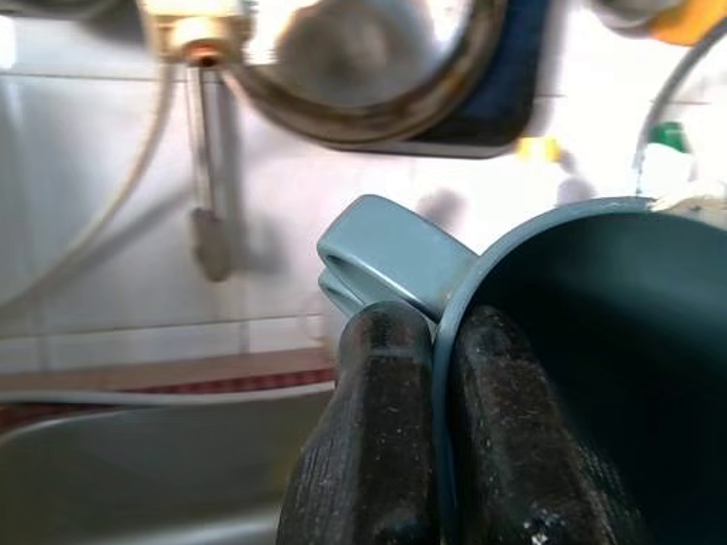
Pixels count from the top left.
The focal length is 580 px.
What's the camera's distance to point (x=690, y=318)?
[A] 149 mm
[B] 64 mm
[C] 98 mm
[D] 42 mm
[C] 98 mm

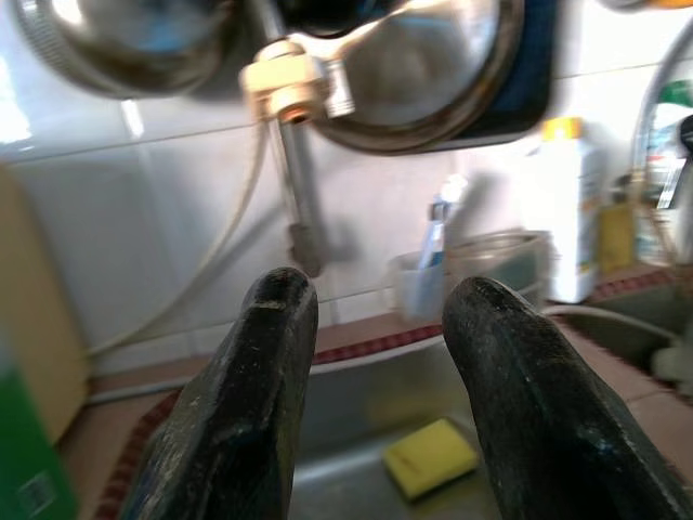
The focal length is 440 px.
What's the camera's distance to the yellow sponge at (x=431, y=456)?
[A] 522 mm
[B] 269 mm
[A] 522 mm

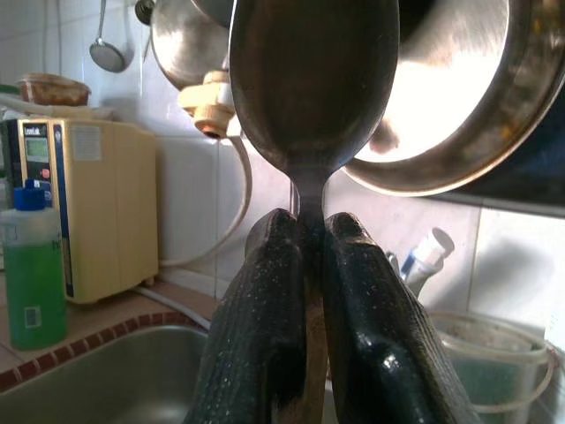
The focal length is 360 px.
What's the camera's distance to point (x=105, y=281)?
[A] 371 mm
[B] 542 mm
[B] 542 mm

